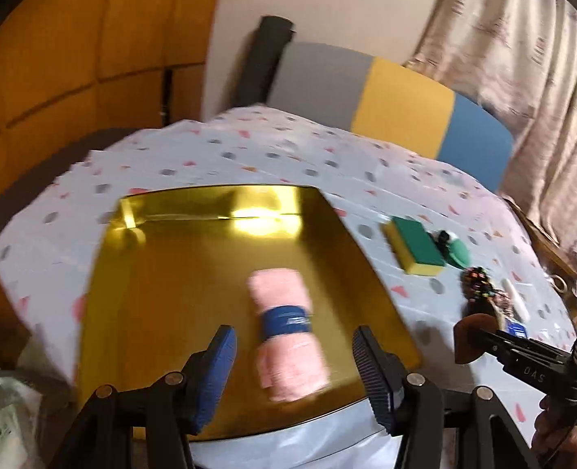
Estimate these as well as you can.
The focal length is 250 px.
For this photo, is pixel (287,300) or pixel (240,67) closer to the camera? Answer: pixel (287,300)
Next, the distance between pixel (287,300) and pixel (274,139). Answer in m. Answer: 0.492 m
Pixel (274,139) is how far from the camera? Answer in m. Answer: 0.601 m
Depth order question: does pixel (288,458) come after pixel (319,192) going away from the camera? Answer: no
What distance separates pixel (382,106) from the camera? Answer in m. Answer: 0.878 m
